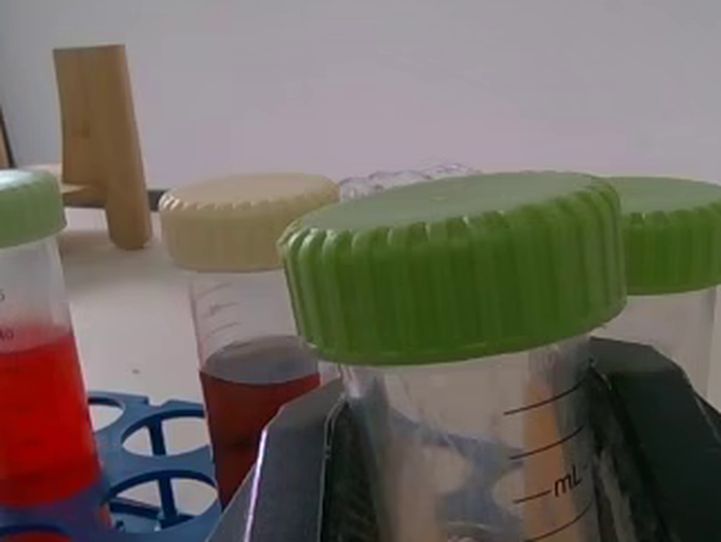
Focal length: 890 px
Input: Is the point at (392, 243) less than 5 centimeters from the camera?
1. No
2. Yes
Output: 1. No
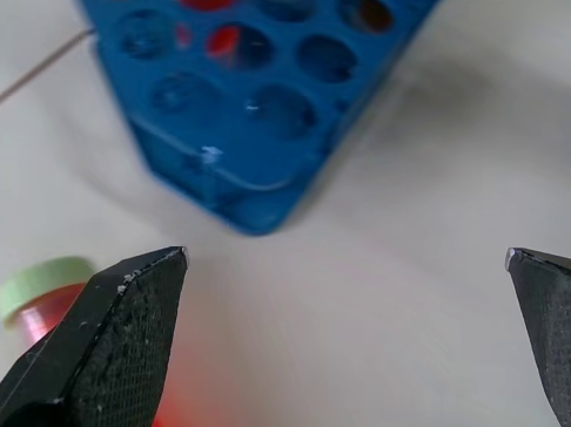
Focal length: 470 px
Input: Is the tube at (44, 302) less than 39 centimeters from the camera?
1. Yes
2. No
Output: 1. Yes
